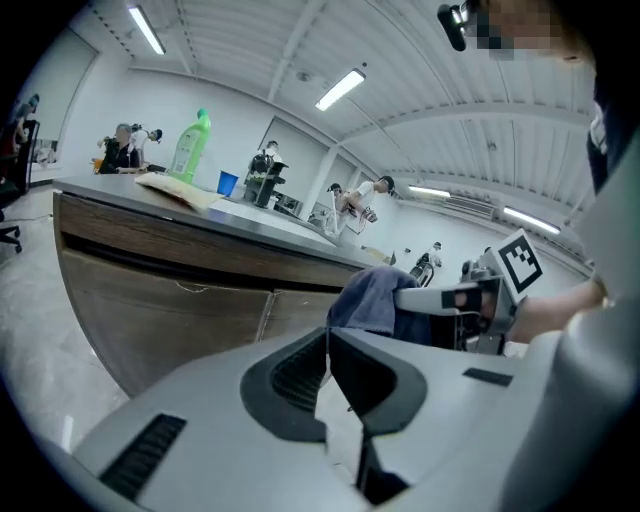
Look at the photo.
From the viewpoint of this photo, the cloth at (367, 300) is 5.9 inches away.
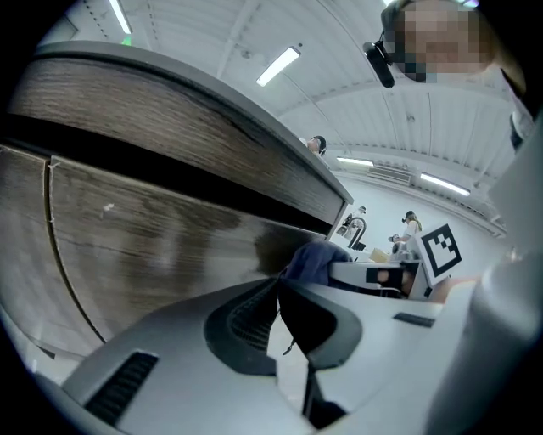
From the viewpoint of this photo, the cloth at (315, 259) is 6.4 inches away.
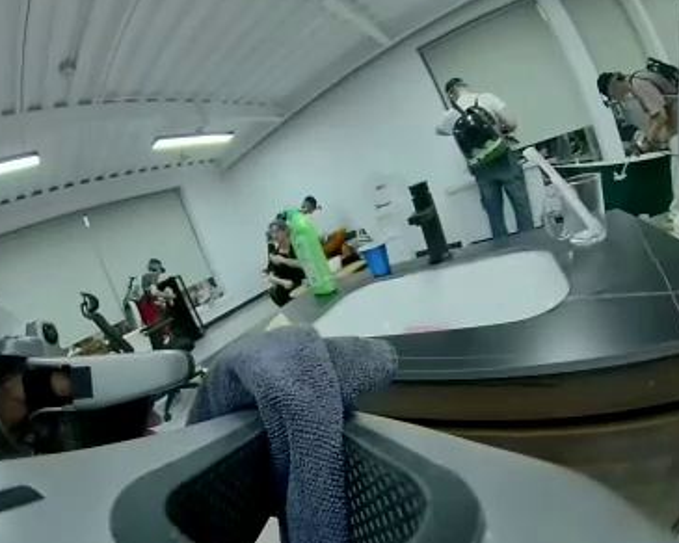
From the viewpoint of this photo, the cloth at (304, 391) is 3.3 inches away.
